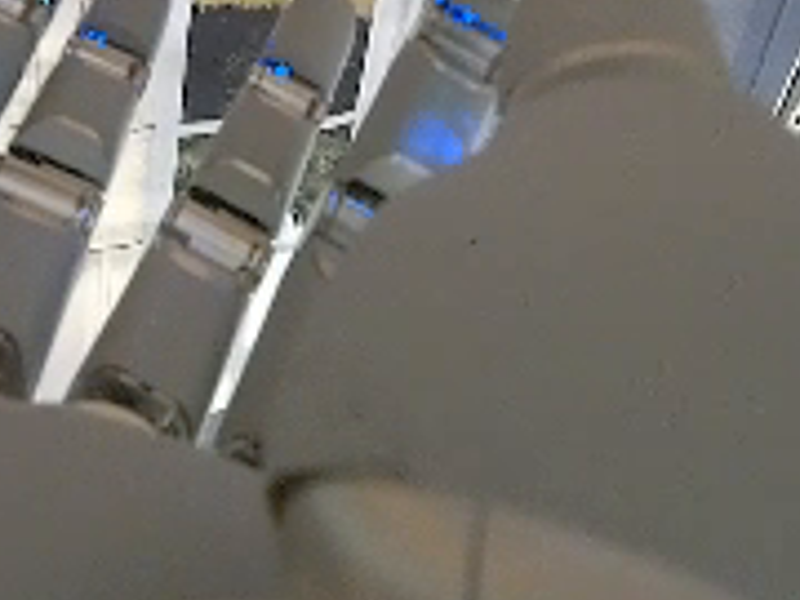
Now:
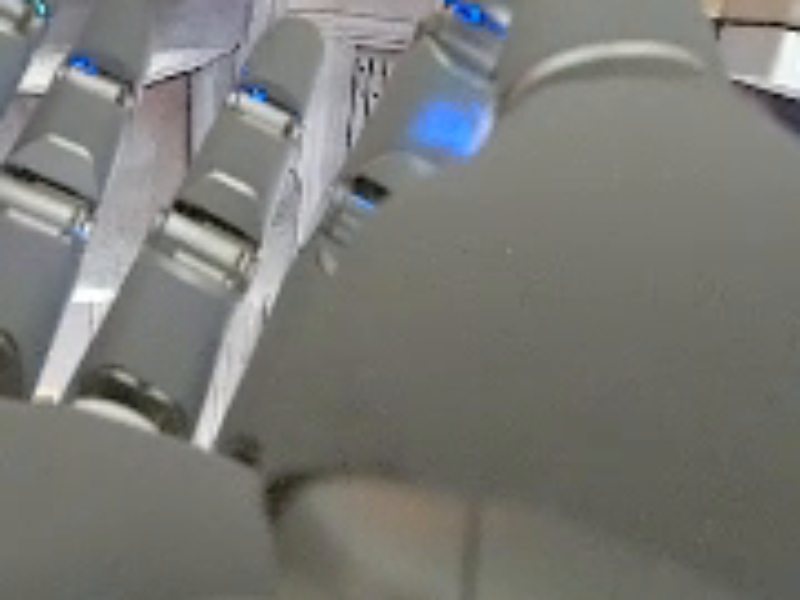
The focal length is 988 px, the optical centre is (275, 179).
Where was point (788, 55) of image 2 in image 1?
out of view
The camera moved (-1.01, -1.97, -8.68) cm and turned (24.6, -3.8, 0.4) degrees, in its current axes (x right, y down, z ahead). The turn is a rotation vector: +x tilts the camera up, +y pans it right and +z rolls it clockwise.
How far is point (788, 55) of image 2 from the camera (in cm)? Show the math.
Match in image 1: out of view, so can't triangulate
Depth ~ 88.6 cm
